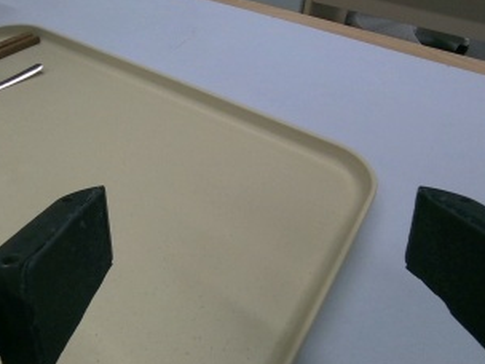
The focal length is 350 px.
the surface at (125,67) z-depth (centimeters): 29.5
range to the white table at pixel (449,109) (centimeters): 29.4
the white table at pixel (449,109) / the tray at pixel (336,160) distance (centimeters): 13.7
